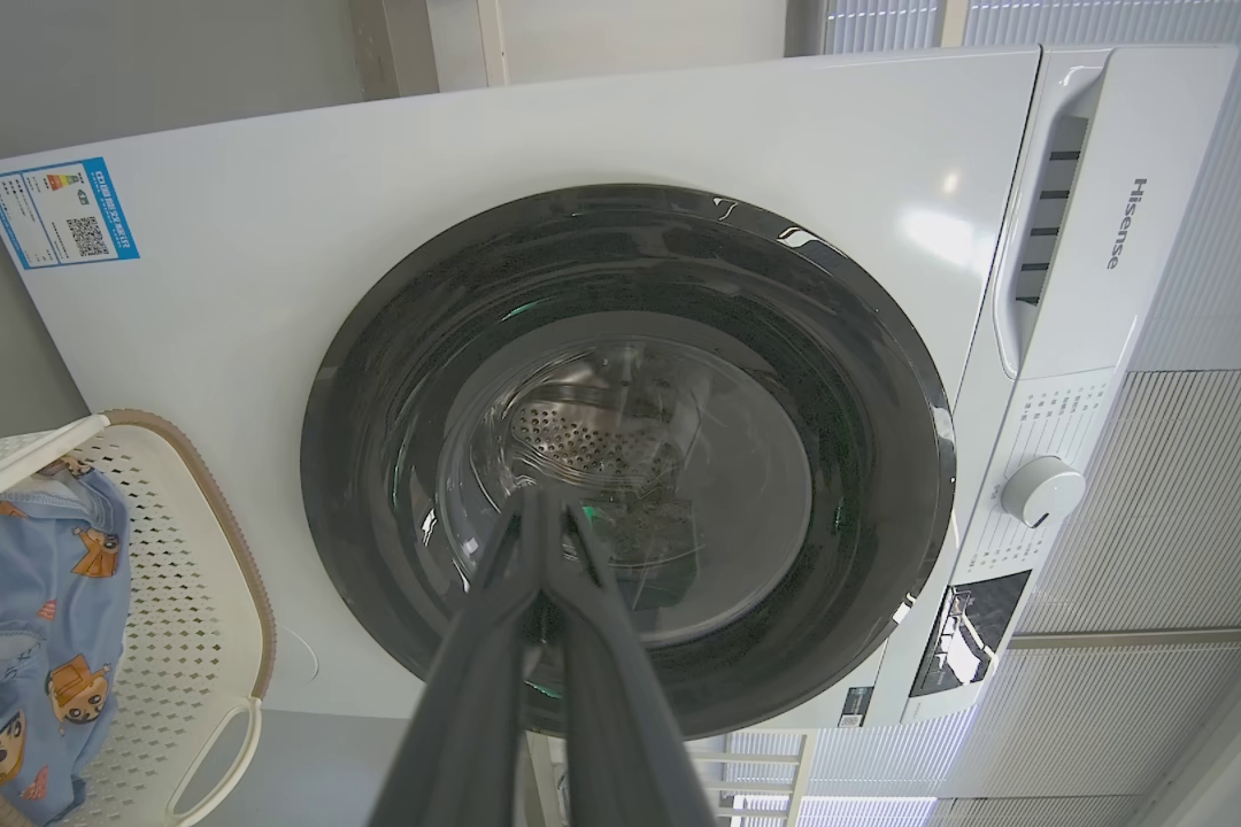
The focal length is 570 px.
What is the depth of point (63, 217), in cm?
35.8
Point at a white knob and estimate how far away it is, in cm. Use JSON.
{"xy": [1040, 491], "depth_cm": 38.9}
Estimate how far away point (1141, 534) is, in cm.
136.0
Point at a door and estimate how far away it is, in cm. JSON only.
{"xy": [374, 460], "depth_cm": 39.6}
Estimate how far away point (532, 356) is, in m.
0.386
